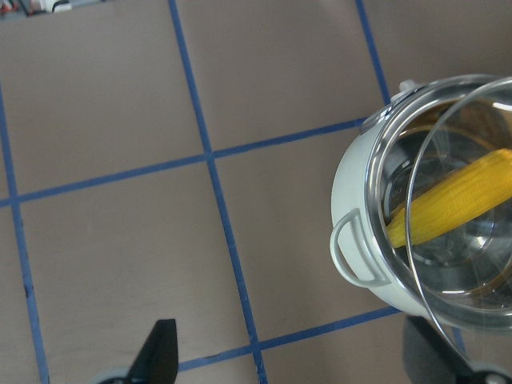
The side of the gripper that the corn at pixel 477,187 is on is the right.
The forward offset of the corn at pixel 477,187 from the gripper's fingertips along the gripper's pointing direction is 22 centimetres.
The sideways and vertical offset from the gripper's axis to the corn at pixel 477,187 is 21 centimetres to the right and 4 centimetres up.
